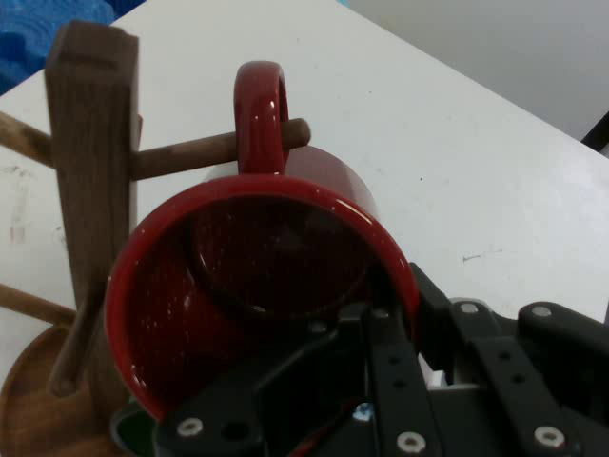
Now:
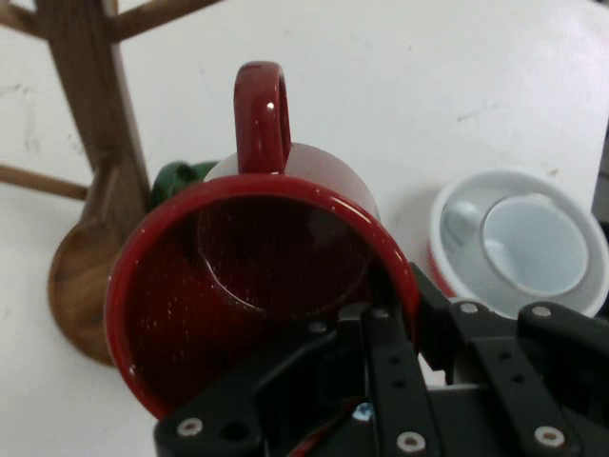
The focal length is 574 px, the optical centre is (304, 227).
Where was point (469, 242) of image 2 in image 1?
hidden
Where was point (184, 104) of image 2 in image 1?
hidden
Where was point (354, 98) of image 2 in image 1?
hidden
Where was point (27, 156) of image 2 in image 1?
[9, 245]
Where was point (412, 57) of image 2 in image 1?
[422, 189]
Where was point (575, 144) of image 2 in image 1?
[580, 299]
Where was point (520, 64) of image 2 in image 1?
[528, 209]
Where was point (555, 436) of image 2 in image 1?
on the gripper
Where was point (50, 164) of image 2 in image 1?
[33, 256]
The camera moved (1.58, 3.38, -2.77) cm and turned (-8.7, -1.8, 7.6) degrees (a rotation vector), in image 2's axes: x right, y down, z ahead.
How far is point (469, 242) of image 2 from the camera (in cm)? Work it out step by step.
Same point in image 1: hidden, so can't triangulate
Depth by eye ≈ 47.7 cm
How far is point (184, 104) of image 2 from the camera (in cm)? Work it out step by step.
Same point in image 1: hidden, so can't triangulate
Depth by eye ≈ 54.6 cm
